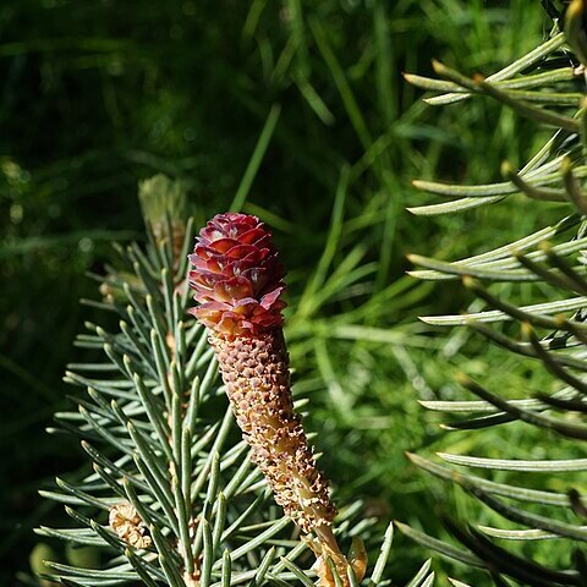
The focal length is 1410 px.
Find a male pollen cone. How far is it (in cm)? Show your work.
Position in the image: (259, 367)
Opposite edges: (215, 217), (325, 580)
Size in the image = √((325 - 215)² + (580 - 217)²) = 379 px
Physical size ≈ 4.0 cm
Depth = focal length × physical size / size in the image = 1410 × 4.0 / 379 = 14.9 cm
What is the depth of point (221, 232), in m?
0.15
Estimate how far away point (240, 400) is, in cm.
14.8
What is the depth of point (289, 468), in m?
0.15
